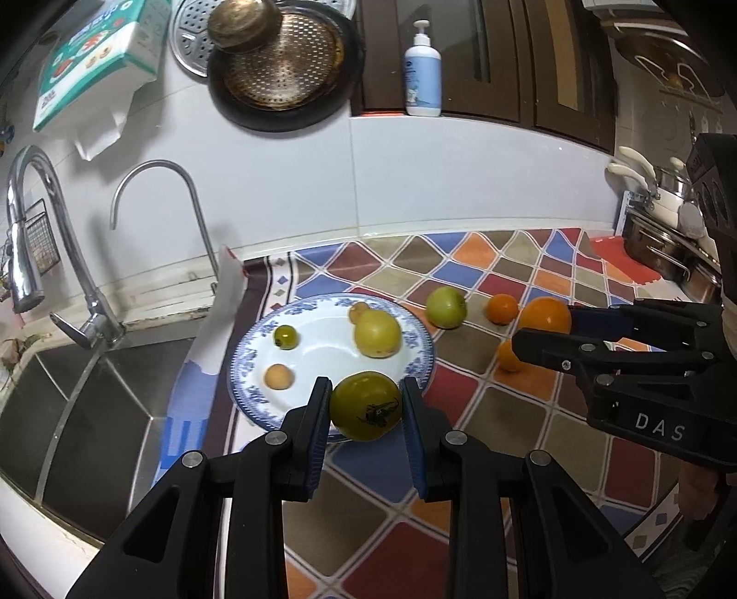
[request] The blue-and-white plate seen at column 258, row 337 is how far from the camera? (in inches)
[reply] 12.8 in
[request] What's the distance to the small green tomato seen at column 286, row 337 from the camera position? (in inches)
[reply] 12.0 in
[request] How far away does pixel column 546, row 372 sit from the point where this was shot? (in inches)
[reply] 10.2 in
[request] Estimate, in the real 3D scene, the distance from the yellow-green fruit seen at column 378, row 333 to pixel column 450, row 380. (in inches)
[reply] 3.4 in
